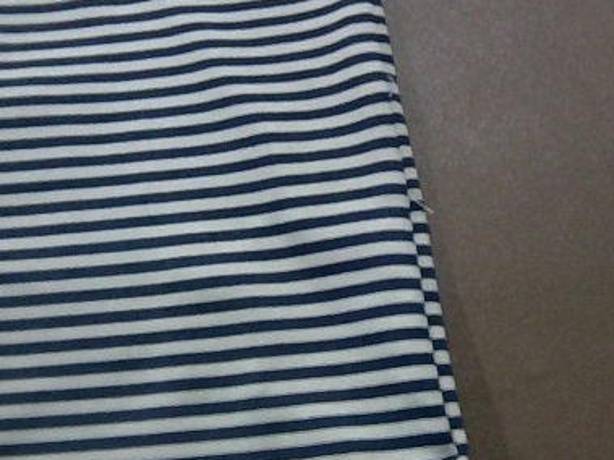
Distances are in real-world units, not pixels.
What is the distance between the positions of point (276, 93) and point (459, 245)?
0.067 m

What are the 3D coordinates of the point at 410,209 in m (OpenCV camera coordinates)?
(0.027, -0.005, 0.196)

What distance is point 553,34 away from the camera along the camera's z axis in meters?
0.211

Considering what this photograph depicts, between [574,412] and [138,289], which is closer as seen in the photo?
[574,412]

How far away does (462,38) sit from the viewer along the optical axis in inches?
8.43

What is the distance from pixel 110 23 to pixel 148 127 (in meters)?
0.037

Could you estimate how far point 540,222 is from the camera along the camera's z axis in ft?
0.636

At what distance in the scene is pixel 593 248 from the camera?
0.190 meters

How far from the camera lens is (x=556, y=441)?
17.6 centimetres

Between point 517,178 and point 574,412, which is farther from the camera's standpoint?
point 517,178

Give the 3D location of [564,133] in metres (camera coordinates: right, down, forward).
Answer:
(0.070, -0.026, 0.201)

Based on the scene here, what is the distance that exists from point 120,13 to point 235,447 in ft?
0.431

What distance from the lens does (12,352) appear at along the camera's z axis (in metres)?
0.198

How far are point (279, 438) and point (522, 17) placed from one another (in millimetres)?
136

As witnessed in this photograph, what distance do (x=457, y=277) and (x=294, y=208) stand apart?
47mm

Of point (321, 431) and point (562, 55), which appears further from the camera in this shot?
point (562, 55)

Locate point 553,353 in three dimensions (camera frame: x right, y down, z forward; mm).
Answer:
(61, 31, 182)

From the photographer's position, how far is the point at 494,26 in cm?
21.4

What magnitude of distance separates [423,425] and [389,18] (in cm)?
11.6

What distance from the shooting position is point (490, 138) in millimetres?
203

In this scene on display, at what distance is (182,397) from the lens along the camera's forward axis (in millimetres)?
188
